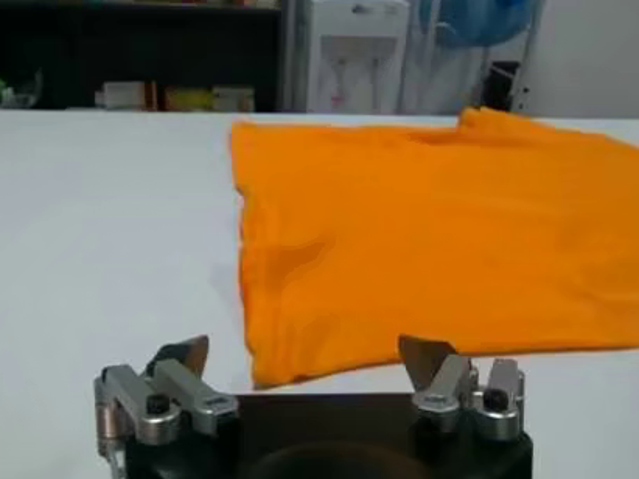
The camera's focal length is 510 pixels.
Operator: What's the camera depth reading for point x=146, y=157 (millimetres)?
Robot: 563 mm.
Operator: Estimate the distance between the camera and point x=591, y=31. I need it in millimetres.
Robot: 2053 mm.
Operator: Out of point x=198, y=279 and point x=622, y=232, which is closer in?
Robot: Point x=198, y=279.
Operator: I want the one farther from the camera, point x=580, y=311 or point x=154, y=3.
Robot: Point x=154, y=3.
Operator: How much distance separates the camera from point x=151, y=333 (millimetres)?
Robot: 317 mm.
